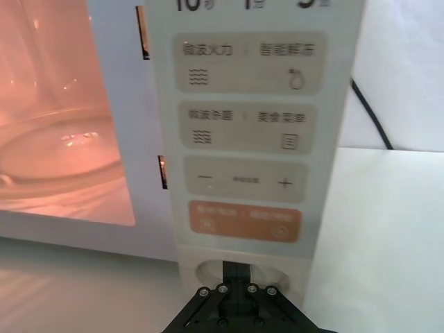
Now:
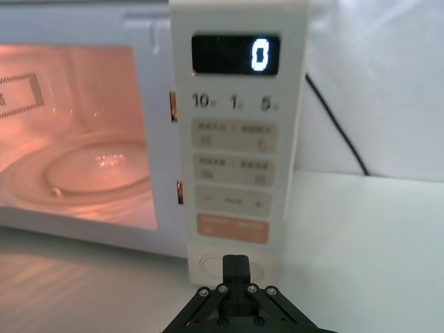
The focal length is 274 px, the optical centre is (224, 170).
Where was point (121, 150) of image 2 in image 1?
[94, 127]
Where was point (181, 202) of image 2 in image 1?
[165, 187]
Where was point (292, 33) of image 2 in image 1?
out of view
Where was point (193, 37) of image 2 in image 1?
out of view
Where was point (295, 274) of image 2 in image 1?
[323, 275]
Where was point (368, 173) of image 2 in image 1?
[392, 147]
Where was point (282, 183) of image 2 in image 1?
[328, 146]
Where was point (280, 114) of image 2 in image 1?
[333, 15]
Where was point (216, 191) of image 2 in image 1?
[218, 164]
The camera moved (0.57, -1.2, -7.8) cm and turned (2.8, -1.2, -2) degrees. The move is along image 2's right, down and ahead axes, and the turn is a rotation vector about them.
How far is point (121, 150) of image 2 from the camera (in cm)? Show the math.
In image 1: (94, 127)
Lens distortion: small
Corrected for the turn = (94, 127) rotated by (-2.8, 1.2, 2) degrees = (103, 137)
Disparity in x = 103 - 121 = -18 px
Pixels from centre = 103 - 224 = -121 px
Depth = (focal length · move right - pixels from centre · move ahead) / disparity = (274 · 0.57 - (-121) · (-7.8)) / (-18) = (156.18 - 943.8) / (-18) = -787.62 / (-18) = 43.8 cm
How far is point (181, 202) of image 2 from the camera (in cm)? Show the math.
In image 1: (165, 187)
Lens distortion: small
Corrected for the turn = (165, 187) rotated by (-2.8, 1.2, 2) degrees = (170, 198)
Disparity in x = 170 - 181 = -11 px
Pixels from centre = 170 - 224 = -54 px
Depth = (focal length · move right - pixels from centre · move ahead) / disparity = (274 · 0.57 - (-54) · (-7.8)) / (-11) = (156.18 - 421.2) / (-11) = -265.02 / (-11) = 24.1 cm
